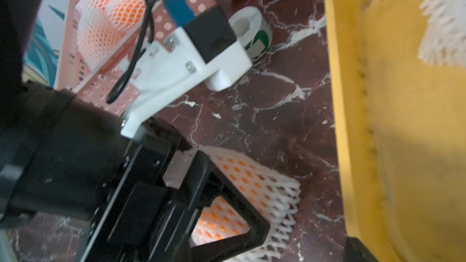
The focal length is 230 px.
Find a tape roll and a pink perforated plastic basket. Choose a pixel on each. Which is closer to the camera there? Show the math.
Tape roll: at (252, 30), depth ~ 24.7 cm
Pink perforated plastic basket: at (91, 84), depth ~ 29.2 cm
Comparison: 24.7 < 29.2
Closer to the camera: tape roll
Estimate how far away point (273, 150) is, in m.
0.218
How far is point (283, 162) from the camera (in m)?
0.209
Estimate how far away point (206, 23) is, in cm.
14.2
